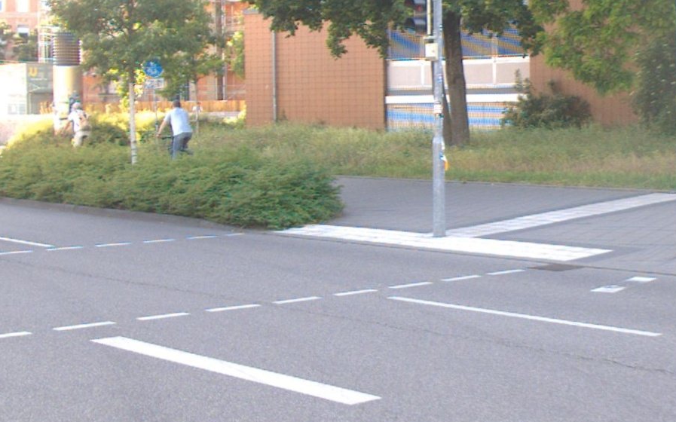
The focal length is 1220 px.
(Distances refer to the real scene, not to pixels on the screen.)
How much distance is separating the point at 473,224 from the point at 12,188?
11.6 m

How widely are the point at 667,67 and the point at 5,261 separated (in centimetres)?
2327

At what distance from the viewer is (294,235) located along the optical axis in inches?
697

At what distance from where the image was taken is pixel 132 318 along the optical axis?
34.1ft

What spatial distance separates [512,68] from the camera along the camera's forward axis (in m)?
40.2

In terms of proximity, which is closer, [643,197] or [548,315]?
[548,315]

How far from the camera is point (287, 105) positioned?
45607mm

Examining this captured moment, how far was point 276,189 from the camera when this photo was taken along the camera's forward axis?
18.9 m

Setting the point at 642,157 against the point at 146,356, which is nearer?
the point at 146,356

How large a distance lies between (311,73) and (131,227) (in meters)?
25.7

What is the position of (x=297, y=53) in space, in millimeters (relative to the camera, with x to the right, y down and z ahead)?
(-1495, -5546, 45218)

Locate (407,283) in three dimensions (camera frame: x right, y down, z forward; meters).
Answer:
(0.69, 0.69, 12.27)

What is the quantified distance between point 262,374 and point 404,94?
35.3 m

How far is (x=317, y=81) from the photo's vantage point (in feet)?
147

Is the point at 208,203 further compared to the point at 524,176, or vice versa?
the point at 524,176

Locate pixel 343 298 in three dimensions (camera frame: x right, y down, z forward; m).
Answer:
(0.05, 0.76, 11.34)

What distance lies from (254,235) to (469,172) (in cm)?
766

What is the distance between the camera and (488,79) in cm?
4076

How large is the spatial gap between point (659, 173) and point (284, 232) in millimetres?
7433

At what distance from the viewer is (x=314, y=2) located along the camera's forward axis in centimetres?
2976

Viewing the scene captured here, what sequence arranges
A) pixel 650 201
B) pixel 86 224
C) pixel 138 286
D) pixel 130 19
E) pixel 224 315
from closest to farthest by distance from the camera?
1. pixel 224 315
2. pixel 138 286
3. pixel 650 201
4. pixel 86 224
5. pixel 130 19

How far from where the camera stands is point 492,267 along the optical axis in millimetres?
13581

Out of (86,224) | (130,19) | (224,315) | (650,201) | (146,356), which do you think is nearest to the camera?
(146,356)
